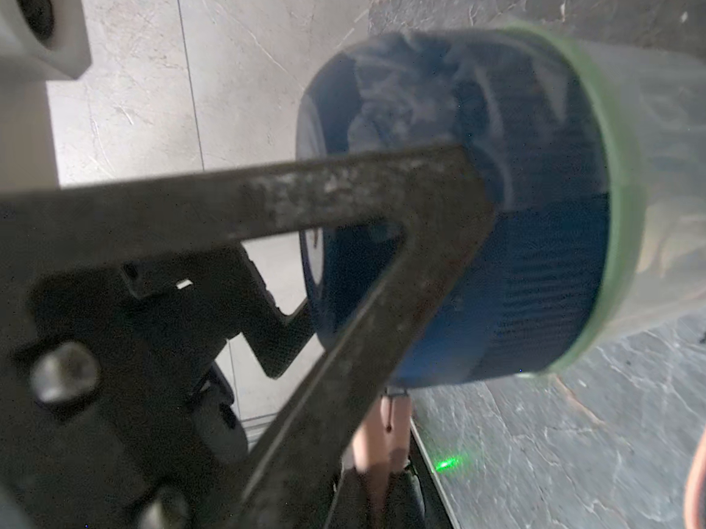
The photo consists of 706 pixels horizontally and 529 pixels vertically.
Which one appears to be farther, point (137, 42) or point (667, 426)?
point (137, 42)

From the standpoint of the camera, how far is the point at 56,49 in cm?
11.2

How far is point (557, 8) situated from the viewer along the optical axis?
0.16 m

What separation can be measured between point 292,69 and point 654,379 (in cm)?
45.2

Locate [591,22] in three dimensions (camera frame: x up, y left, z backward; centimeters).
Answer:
(8.4, -8.9, -14.4)

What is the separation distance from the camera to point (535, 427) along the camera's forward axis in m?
0.20

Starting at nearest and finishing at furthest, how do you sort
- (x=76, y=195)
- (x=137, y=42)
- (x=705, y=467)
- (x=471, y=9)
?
(x=76, y=195), (x=705, y=467), (x=471, y=9), (x=137, y=42)

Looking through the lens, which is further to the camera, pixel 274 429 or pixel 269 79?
pixel 269 79

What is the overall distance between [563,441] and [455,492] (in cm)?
15.0

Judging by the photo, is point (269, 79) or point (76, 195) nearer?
point (76, 195)

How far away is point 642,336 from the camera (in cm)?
13.7

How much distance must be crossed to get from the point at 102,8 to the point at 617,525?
1.773ft

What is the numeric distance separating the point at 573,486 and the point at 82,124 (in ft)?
1.73

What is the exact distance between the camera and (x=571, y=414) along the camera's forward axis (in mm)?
178

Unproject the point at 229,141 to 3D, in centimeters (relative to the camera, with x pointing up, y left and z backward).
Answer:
(13.7, 14.4, -49.8)

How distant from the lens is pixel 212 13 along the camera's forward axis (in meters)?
0.43

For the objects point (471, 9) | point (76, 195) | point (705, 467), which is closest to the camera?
point (76, 195)

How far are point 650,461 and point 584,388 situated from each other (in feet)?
0.11

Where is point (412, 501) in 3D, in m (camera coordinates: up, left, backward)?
(-0.038, -0.011, -0.070)

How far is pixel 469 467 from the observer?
11.03 inches

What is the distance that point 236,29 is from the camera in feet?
1.45

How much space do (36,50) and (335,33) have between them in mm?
413

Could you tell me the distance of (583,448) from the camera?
0.17 meters
